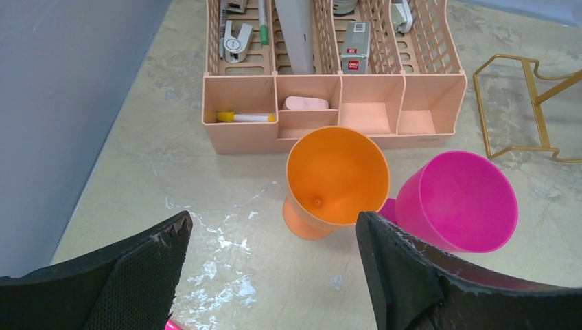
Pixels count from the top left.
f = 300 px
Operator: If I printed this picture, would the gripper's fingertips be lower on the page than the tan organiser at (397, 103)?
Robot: yes
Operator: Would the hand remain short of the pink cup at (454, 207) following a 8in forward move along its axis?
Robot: no
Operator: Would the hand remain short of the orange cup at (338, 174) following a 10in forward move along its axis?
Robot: no
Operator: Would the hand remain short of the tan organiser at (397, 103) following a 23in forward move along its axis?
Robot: no
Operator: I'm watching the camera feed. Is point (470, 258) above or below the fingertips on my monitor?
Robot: below
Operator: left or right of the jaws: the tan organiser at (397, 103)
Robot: right
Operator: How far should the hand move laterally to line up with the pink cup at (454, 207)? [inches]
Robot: right by 6.5
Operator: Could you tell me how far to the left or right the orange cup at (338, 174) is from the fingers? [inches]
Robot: right by 2.1
